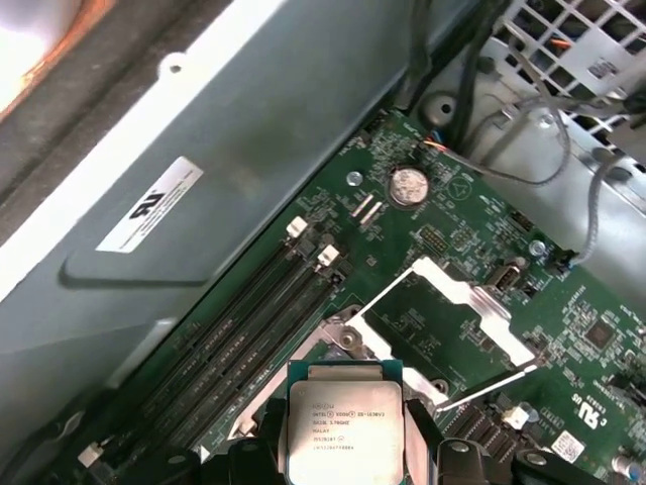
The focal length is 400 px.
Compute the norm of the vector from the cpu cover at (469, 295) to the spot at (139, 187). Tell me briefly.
Roughly 0.120 m.
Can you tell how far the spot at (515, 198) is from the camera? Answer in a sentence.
The camera is 0.222 m from the spot at (515, 198).
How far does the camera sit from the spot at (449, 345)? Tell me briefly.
Roughly 0.201 m from the viewpoint.
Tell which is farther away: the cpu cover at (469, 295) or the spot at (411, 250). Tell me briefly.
Farther: the spot at (411, 250)
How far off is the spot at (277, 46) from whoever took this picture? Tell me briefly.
Roughly 0.091 m.
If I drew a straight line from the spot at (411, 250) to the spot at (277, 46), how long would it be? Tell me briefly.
roughly 0.136 m
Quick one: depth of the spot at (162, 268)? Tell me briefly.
Around 0.136 m.
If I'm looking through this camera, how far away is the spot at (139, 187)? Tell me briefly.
0.088 m from the camera.
